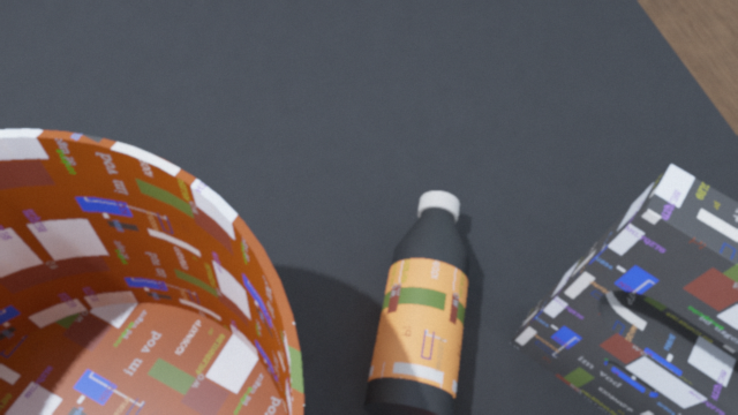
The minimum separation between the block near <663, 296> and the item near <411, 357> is 42mm.
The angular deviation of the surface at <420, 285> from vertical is 73 deg.
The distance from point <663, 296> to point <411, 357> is 142mm.
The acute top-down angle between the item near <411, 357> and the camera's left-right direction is 79 deg.
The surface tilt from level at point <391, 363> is 39 deg.
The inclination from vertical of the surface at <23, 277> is 1 deg.
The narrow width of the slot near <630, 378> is 11mm.
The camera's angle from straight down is 32 deg.
